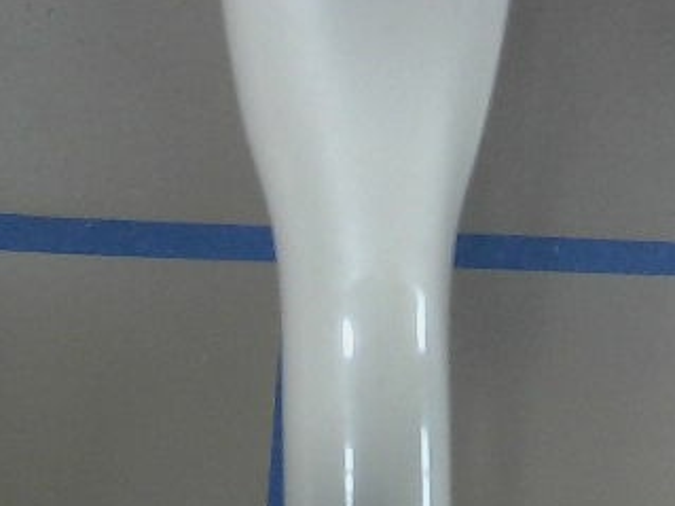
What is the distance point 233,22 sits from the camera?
141mm

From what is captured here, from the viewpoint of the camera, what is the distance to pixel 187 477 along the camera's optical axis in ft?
0.905

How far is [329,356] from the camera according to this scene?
135mm

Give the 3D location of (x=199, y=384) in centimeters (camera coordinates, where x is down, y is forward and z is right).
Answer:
(3.7, 26.9, -3.8)

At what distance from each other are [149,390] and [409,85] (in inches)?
6.28

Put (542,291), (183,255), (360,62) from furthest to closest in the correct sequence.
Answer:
(542,291) > (183,255) > (360,62)

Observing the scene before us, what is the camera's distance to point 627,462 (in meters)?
0.300

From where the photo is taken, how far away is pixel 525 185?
0.272 m

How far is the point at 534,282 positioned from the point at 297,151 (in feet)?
0.518

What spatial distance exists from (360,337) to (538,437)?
17.4 centimetres

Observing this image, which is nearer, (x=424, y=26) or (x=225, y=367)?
(x=424, y=26)

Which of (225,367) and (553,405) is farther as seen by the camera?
(553,405)

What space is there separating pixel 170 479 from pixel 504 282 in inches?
4.34

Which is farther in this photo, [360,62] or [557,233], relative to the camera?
[557,233]

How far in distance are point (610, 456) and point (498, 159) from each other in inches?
3.95

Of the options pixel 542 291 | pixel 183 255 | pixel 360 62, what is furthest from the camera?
pixel 542 291

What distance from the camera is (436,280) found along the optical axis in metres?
0.139

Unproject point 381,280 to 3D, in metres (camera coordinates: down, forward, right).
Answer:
(0.004, 0.134, 0.006)

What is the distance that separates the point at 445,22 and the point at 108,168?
0.455ft

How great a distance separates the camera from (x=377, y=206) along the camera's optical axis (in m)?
0.133

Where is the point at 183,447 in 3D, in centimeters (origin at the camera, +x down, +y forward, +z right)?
(5.5, 27.3, -4.4)

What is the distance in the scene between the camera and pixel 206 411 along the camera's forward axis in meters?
0.272

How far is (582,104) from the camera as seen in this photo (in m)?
0.269
